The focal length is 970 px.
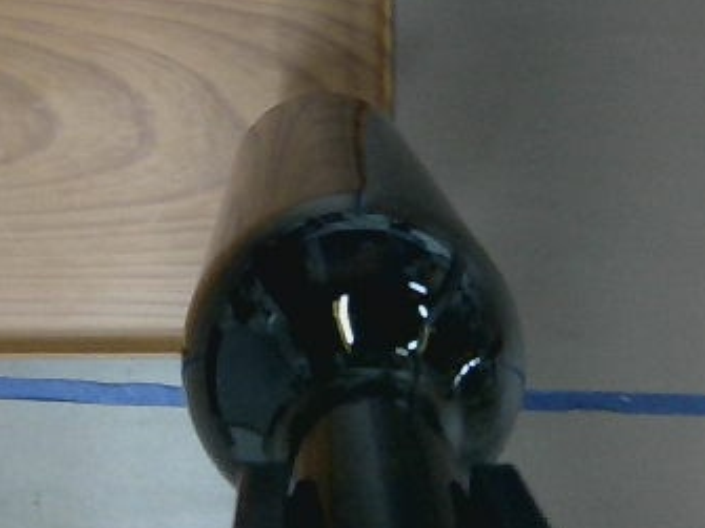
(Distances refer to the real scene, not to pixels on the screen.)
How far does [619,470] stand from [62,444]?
10.21 inches

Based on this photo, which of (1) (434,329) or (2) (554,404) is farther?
(2) (554,404)

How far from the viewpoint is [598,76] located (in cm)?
43.3

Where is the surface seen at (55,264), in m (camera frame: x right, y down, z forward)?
(-0.134, 0.000, 0.435)

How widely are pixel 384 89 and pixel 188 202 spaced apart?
101 millimetres

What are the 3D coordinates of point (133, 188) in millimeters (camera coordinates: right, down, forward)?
(-98, -34, 430)

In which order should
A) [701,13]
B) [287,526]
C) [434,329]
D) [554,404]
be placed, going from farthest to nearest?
[554,404]
[701,13]
[434,329]
[287,526]

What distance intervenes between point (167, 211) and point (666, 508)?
0.888ft

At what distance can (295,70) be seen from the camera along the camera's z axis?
1.386ft

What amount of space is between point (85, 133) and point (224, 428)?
262 mm

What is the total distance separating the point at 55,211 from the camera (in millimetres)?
431

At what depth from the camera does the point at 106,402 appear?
452 mm

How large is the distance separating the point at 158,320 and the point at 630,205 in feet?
0.72

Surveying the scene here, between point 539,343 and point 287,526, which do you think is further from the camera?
point 539,343

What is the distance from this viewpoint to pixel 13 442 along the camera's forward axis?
45.4 cm

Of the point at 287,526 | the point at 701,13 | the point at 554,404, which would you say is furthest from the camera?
the point at 554,404

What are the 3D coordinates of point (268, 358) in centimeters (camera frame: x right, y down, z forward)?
(-1.6, 1.8, 18.8)

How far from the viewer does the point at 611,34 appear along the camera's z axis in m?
0.43

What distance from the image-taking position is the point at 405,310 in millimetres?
186

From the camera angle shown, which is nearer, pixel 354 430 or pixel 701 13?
pixel 354 430

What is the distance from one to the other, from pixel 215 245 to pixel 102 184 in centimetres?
22.8

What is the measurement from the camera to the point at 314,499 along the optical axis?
6.03 inches

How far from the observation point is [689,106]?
43.7cm
